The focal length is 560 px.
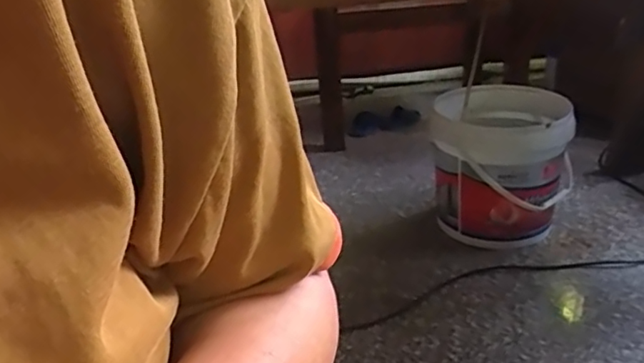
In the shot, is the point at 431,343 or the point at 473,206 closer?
the point at 431,343

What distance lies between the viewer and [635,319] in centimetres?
105.6

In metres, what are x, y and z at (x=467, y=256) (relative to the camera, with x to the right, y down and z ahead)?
(0.328, 0.170, 1.274)

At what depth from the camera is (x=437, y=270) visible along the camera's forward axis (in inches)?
48.45

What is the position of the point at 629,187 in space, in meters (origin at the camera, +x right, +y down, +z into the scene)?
(0.838, 0.017, 1.540)

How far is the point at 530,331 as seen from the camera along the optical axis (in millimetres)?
1046

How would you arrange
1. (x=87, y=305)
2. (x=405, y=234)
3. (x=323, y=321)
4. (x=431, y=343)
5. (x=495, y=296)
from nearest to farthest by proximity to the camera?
1. (x=87, y=305)
2. (x=323, y=321)
3. (x=431, y=343)
4. (x=495, y=296)
5. (x=405, y=234)

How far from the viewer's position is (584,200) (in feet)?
4.885

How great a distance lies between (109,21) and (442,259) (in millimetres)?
1189

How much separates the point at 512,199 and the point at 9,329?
119.1cm

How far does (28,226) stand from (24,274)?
0.012 m

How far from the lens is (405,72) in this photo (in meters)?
2.570

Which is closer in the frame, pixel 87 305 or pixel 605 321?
pixel 87 305

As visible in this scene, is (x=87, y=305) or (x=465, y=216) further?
(x=465, y=216)

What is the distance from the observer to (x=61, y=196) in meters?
0.150

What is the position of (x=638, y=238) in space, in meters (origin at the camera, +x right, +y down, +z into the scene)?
(0.727, 0.130, 1.297)

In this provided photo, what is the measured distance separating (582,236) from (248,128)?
4.207ft

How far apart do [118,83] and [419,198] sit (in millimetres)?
1434

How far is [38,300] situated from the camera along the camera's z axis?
14.5 centimetres

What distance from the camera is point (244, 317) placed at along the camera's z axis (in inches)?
9.16

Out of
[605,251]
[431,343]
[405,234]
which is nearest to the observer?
[431,343]

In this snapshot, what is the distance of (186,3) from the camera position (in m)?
0.175

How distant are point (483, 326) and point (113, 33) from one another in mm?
1039
